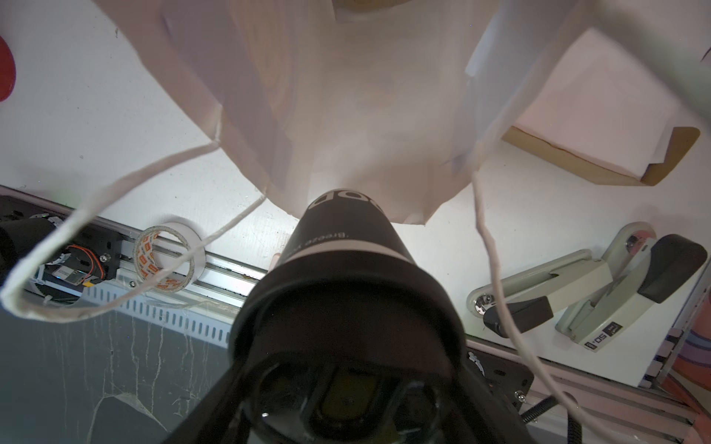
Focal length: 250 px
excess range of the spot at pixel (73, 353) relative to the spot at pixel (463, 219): 91 mm
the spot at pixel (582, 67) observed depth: 248 mm
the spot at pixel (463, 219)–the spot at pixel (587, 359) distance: 249 mm
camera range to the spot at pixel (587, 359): 335 mm
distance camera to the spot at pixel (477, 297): 326 mm
